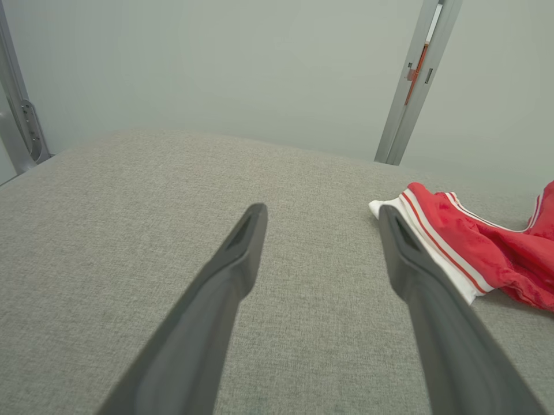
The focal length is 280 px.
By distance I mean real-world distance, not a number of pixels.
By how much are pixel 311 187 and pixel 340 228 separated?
7.9cm

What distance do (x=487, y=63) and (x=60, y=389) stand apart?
846 millimetres

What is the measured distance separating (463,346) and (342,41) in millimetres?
695

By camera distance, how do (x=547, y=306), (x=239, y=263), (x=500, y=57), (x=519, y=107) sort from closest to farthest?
(x=239, y=263) < (x=547, y=306) < (x=500, y=57) < (x=519, y=107)

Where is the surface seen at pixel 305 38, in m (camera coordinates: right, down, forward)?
(0.064, -0.384, 0.619)

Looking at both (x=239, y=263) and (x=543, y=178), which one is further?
(x=543, y=178)

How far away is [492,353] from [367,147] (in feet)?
2.434

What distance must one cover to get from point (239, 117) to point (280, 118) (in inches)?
4.29

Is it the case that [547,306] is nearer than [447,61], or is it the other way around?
[547,306]

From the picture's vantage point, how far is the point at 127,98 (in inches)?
30.65

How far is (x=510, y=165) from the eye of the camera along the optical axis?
69.1 centimetres

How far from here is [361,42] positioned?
1.971 feet

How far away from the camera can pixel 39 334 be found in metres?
0.191

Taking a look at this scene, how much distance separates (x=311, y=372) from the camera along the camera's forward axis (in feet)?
0.592

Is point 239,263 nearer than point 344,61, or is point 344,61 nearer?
point 239,263

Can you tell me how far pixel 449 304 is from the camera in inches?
2.41

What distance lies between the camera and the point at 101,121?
83.0cm

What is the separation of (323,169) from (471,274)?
22.8cm

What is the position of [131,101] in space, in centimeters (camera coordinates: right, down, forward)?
(-38.2, -28.3, 78.0)

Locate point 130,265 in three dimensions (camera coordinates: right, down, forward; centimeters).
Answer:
(-11.3, 4.5, 23.6)

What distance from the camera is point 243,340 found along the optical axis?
0.635 ft

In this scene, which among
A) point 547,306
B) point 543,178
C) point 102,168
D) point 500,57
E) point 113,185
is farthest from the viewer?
point 543,178

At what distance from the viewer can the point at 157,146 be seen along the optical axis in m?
0.411
